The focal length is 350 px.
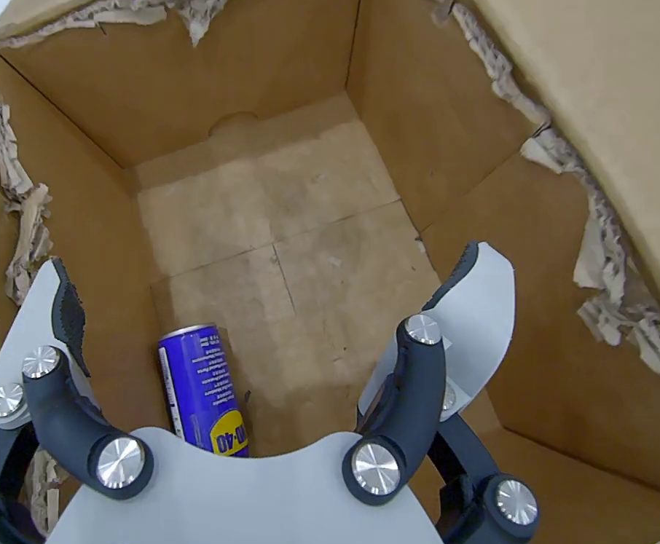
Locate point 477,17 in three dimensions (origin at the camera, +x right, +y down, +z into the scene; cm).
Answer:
(6.7, -11.3, 15.6)

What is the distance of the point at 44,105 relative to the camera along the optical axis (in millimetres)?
178

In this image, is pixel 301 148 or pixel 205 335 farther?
pixel 301 148

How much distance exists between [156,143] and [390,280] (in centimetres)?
22.3

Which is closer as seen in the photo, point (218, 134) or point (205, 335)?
point (205, 335)

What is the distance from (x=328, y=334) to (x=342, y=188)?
0.118m

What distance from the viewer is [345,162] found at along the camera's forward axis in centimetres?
30.0

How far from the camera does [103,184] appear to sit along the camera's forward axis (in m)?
0.230

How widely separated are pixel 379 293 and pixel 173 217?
0.184 metres

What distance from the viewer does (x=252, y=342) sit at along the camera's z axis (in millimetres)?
276

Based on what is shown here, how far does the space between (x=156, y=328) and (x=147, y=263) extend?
0.054m

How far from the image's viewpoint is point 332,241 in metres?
0.290

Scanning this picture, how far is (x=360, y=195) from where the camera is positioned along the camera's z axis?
11.67 inches

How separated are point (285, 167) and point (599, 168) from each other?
0.712ft

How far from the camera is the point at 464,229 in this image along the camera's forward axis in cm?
23.6

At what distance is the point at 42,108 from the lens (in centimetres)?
17.4

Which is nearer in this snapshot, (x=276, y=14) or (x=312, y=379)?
(x=276, y=14)

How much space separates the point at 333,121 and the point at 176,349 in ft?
0.738

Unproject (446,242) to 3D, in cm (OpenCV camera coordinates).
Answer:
(7.7, -2.0, 26.1)

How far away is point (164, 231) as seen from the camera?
0.930ft

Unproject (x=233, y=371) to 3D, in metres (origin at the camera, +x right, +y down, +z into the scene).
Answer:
(-0.078, 0.078, 0.272)
